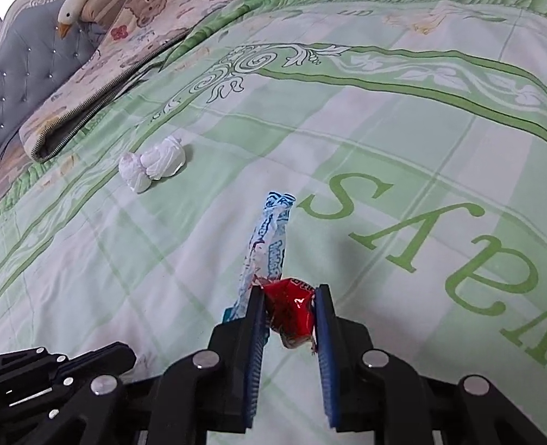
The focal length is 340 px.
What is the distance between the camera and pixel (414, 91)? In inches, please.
approximately 10.9 in
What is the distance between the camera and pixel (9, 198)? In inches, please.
approximately 24.4 in
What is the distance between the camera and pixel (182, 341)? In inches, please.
approximately 8.2 in
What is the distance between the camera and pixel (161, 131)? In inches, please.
approximately 17.4 in
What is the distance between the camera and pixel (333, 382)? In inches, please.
approximately 2.9 in
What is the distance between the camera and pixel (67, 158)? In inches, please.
approximately 22.2 in
